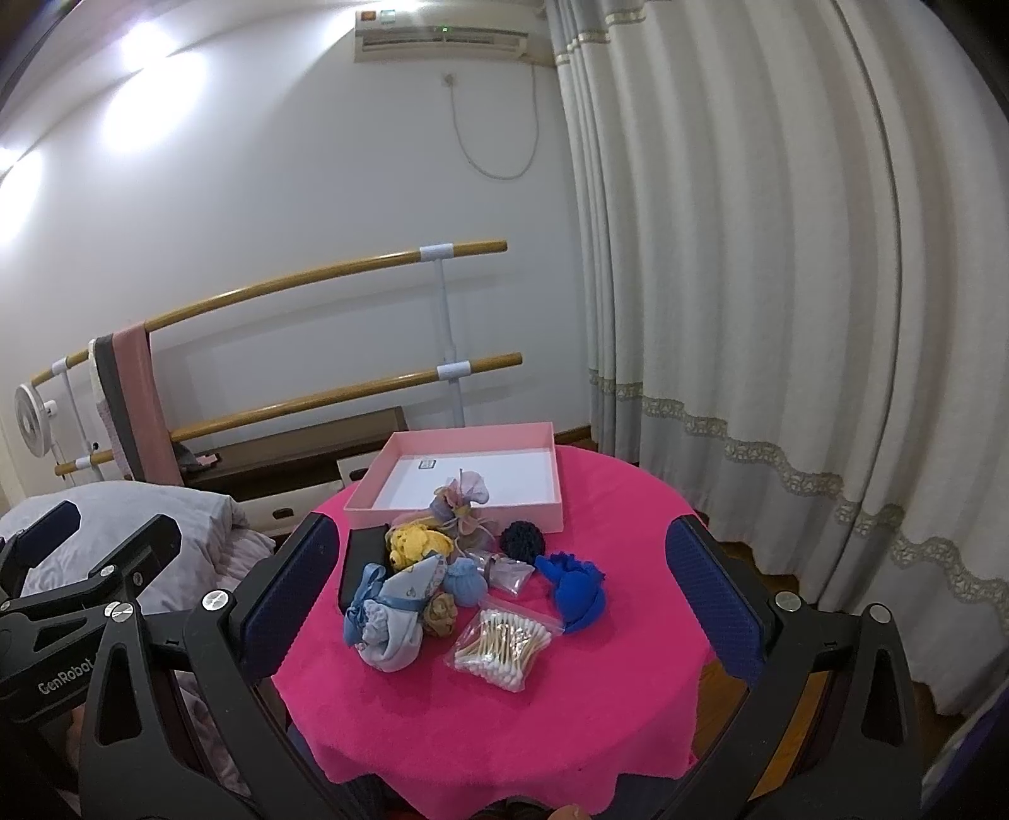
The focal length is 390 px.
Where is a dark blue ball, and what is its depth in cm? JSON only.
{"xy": [520, 538], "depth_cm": 43.1}
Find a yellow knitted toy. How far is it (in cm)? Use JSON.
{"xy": [419, 544], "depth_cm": 38.4}
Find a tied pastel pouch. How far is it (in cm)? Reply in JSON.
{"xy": [463, 502], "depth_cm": 43.4}
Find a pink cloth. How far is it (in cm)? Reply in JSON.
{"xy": [505, 712], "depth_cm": 24.9}
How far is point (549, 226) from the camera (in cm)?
176.9
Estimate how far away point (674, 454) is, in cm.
147.9
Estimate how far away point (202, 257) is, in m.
1.25
